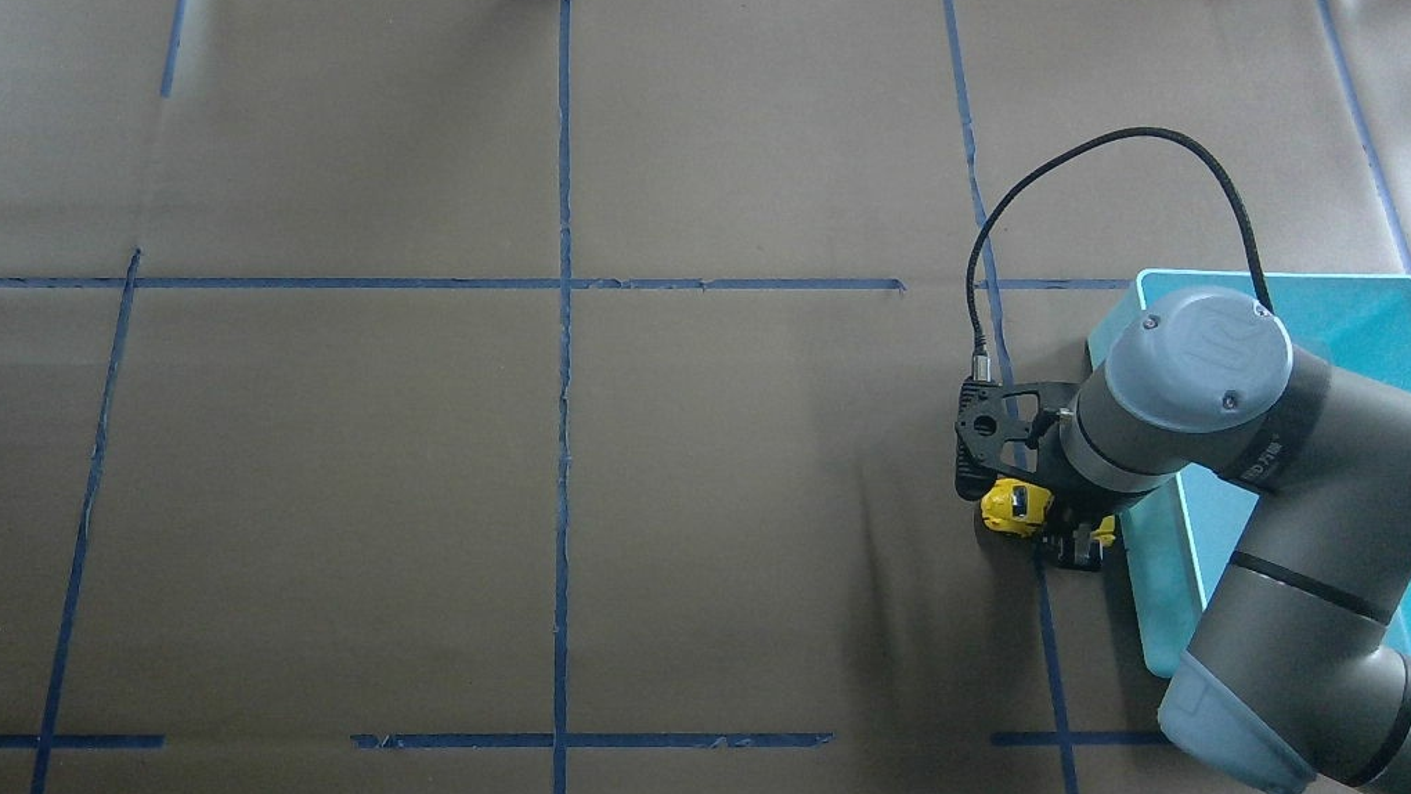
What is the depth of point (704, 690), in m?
0.769
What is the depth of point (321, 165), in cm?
93.9
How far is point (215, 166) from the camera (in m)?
0.937
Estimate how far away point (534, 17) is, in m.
1.010
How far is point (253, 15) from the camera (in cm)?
100.1
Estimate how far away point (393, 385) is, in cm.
86.0
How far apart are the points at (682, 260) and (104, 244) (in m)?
0.541
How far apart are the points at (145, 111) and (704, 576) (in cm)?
70.9
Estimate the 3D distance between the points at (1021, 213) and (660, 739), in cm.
59.8
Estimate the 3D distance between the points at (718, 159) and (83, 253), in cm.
60.7
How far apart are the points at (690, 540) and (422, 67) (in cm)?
54.8
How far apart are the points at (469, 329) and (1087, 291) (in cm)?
57.3
